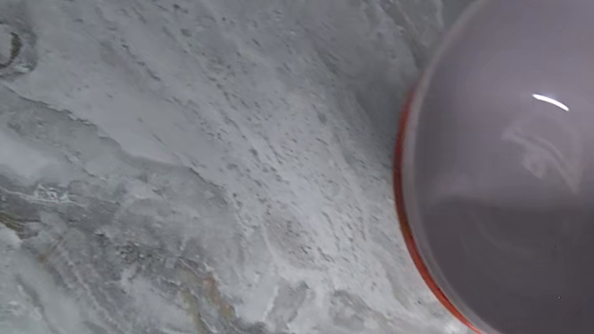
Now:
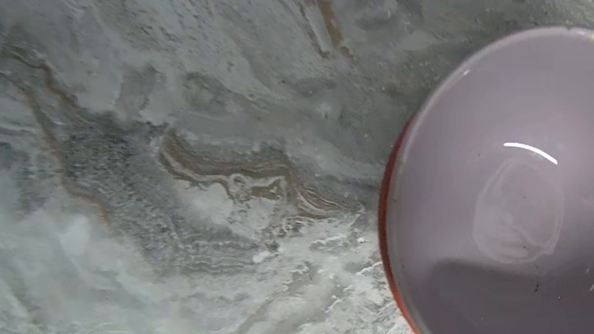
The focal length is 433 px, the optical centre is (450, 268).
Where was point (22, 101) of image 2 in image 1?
[186, 310]
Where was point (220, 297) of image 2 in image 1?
out of view
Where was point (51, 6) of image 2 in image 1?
[226, 226]
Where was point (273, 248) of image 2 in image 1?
out of view
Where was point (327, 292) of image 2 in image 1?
out of view
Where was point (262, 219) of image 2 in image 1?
out of view
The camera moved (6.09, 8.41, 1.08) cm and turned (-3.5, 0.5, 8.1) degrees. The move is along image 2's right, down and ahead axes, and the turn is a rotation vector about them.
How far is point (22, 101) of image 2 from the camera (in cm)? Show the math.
In image 1: (186, 310)
Lens distortion: small, but non-square pixels can throw off triangulation
Depth ≈ 17.4 cm
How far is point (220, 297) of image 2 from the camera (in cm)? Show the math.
In image 1: out of view, so can't triangulate
Depth ≈ 19.4 cm
